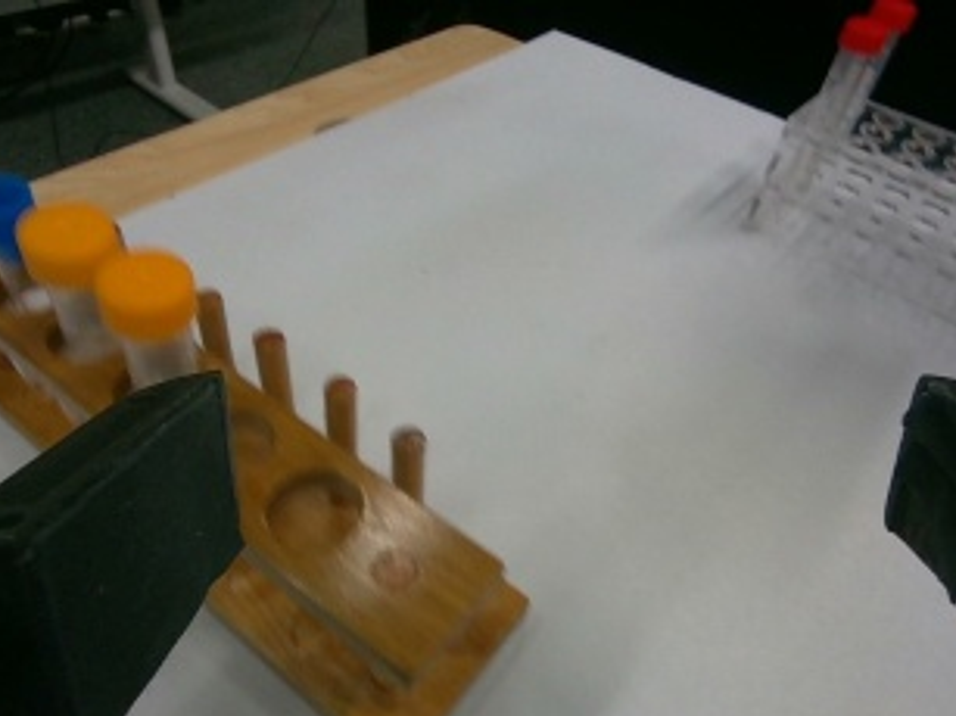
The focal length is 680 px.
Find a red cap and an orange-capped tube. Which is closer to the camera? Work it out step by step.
Red cap: pixel (864, 38), depth ≈ 33.6 cm
Orange-capped tube: pixel (141, 278), depth ≈ 15.3 cm
Comparison: 15.3 < 33.6
Closer to the camera: orange-capped tube
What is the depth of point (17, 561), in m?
0.05
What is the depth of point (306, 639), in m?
0.21
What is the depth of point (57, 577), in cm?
5.7
